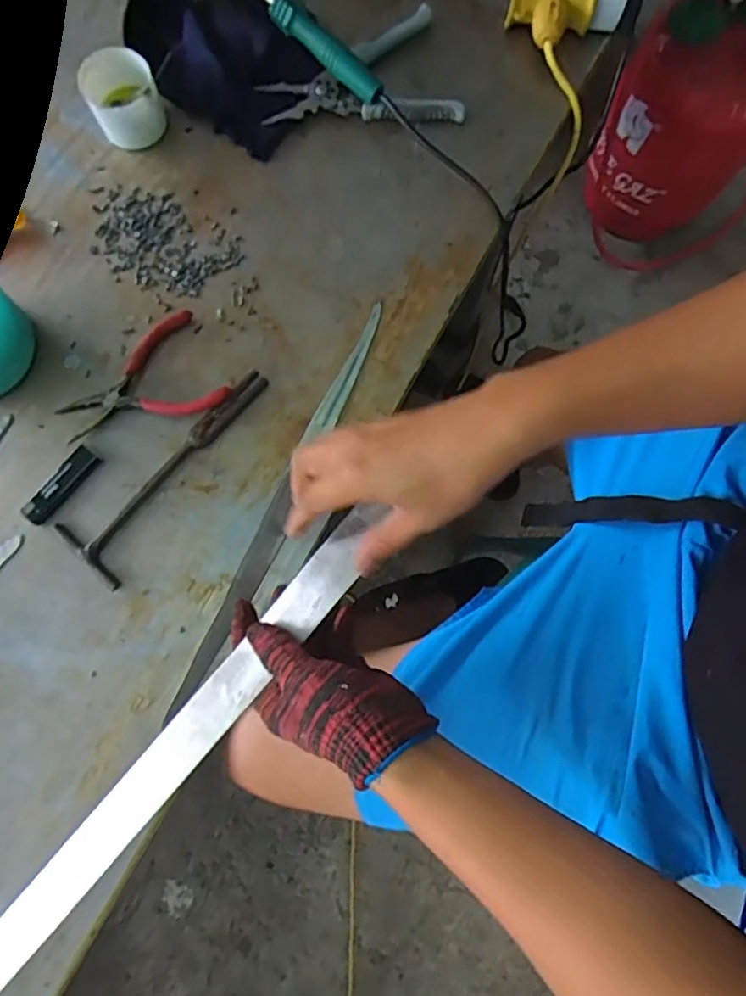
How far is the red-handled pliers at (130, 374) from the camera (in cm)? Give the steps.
Opposite edges: (191, 312), (70, 442)
Actual span across the view ≈ 15.9 cm
Span in the image = √((191 - 70)² + (442 - 312)²) = 178 px
Focal length ≈ 610 px
Distance = focal length · actual span / span in the image = 610 · 15.9 / 178 = 54.5 cm
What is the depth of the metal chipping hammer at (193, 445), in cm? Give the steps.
Opposite edges: (83, 559), (267, 382)
Actual span across the view ≈ 22.4 cm
Span in the image = √((267 - 83)² + (559 - 382)²) = 255 px
Distance = focal length · actual span / span in the image = 610 · 22.4 / 255 = 53.6 cm
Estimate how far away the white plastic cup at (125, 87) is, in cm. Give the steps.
Opposite edges: (97, 50), (152, 146)
Actual span across the view ≈ 10.4 cm
Span in the image = √((152 - 97)² + (146 - 50)²) = 111 px
Distance = focal length · actual span / span in the image = 610 · 10.4 / 111 = 57.2 cm
